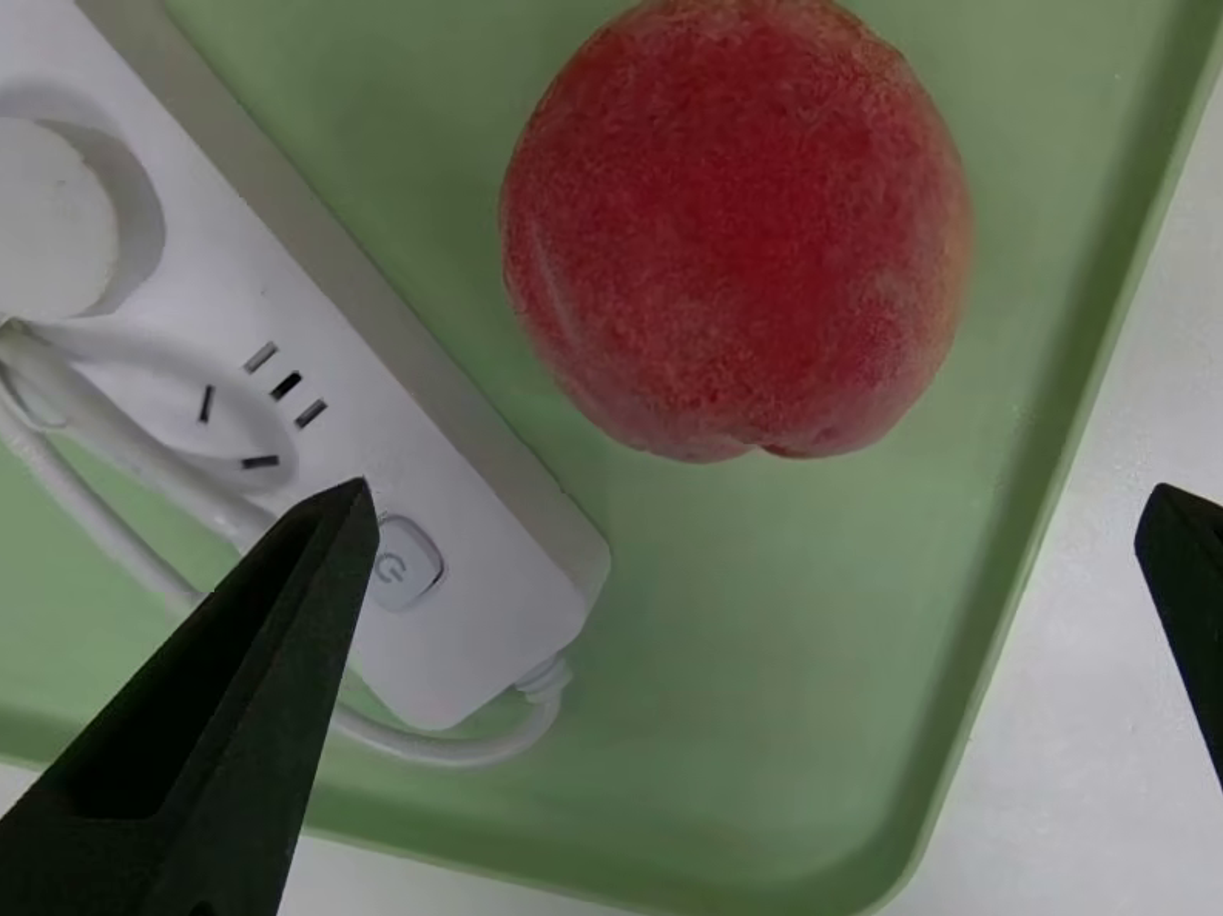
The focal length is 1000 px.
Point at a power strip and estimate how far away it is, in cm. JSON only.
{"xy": [264, 352], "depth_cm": 17.5}
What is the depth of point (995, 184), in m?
0.18
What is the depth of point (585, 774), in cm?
23.7
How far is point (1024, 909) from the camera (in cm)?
24.3
